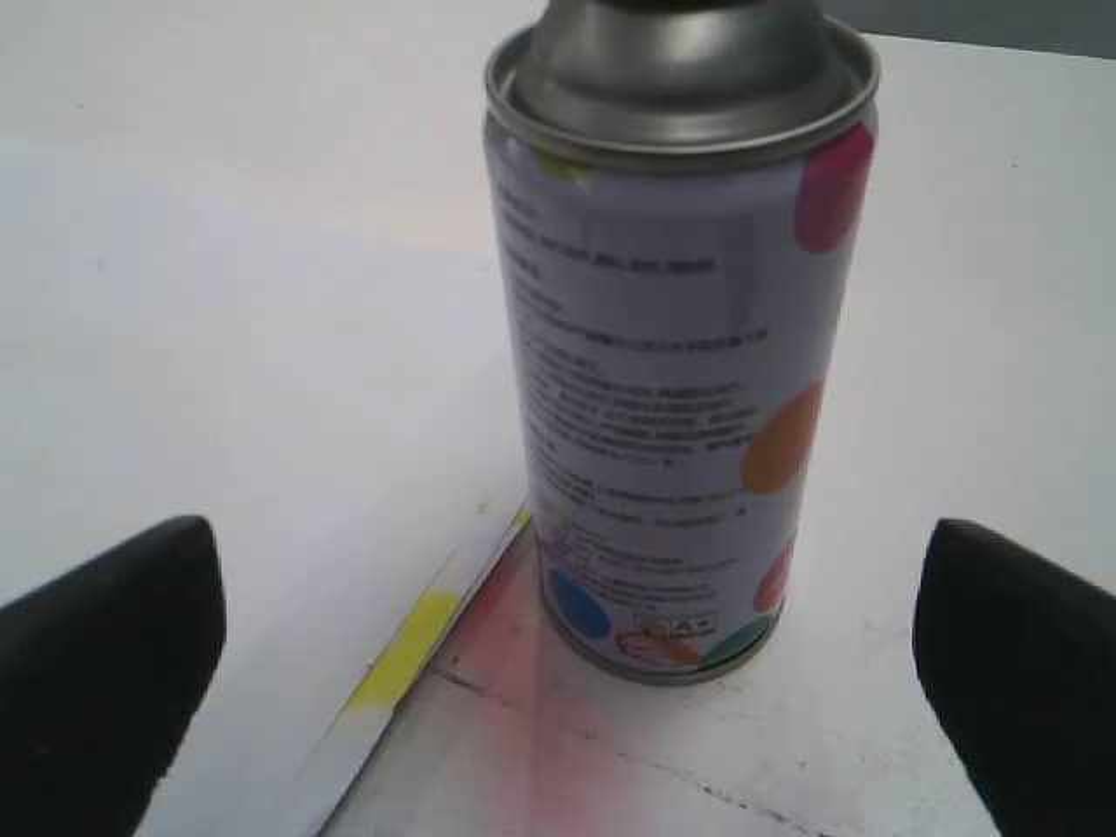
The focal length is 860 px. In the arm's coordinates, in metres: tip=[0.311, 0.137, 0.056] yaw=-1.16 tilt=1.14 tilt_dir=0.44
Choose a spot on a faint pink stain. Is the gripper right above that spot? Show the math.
Faint pink stain: pixel (576, 734)
Where the gripper would land: (582, 819)
Error right in the image ≈ 0.000 m
Error up in the image ≈ 0.017 m
Image right, in the arm's axes = (cos(yaw), sin(yaw)) = (cos(-1.16), sin(-1.16)) = (0.399, -0.917)
Image up, in the arm's axes = (-sin(yaw), cos(yaw)) = (0.917, 0.399)
Move = error right × image right + error up × image up = 0.000 × (0.399, -0.917) + 0.017 × (0.917, 0.399) = (0.016, 0.007) m
Goal = tip + move = (0.311, 0.137) + (0.016, 0.007) = (0.327, 0.144) m
Length of the move = √(0.016² + 0.007²) = 0.017 m
Lined up (within 0.02 m)? 0.017 < 0.02, so yes
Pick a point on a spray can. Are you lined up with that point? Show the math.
Spray can: pixel (672, 333)
Where the gripper would land: (582, 819)
Error right in the image ≈ 0.016 m
Error up in the image ≈ 0.032 m
Image right, in the arm's axes = (cos(yaw), sin(yaw)) = (cos(-1.16), sin(-1.16)) = (0.399, -0.917)
Image up, in the arm's axes = (-sin(yaw), cos(yaw)) = (0.917, 0.399)
Move = error right × image right + error up × image up = 0.016 × (0.399, -0.917) + 0.032 × (0.917, 0.399) = (0.036, -0.002) m
Goal = tip + move = (0.311, 0.137) + (0.036, -0.002) = (0.347, 0.135) m
Length of the move = √(0.036² + (-0.002)²) = 0.036 m
Lined up (within 0.02 m)? 0.036 ≥ 0.02, so no
